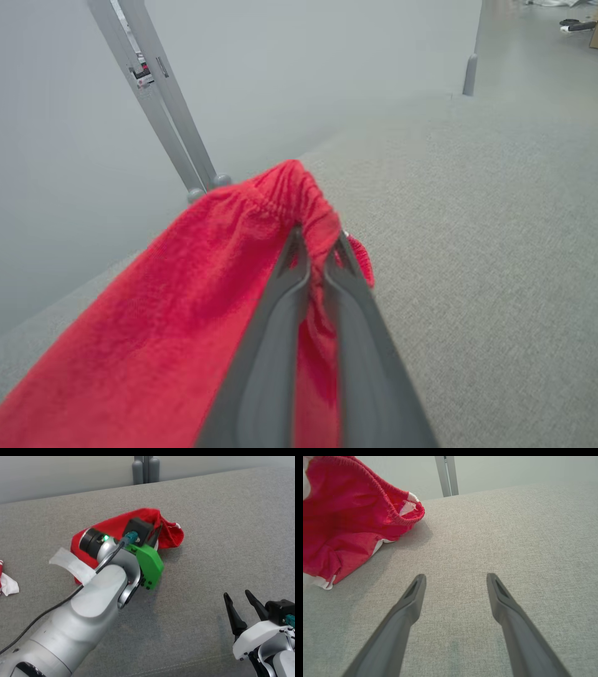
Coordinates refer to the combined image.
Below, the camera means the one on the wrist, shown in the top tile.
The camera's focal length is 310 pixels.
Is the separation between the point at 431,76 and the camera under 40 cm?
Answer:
nope
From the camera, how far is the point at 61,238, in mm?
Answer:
The camera is 567 mm from the point at 61,238.
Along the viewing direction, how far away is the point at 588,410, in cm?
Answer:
I'd estimate 19.6 cm.
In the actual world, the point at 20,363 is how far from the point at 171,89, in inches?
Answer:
roughly 18.8 in
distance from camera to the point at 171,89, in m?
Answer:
Maybe 0.567 m.
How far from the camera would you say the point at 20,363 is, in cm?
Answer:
Maybe 29.3 cm.
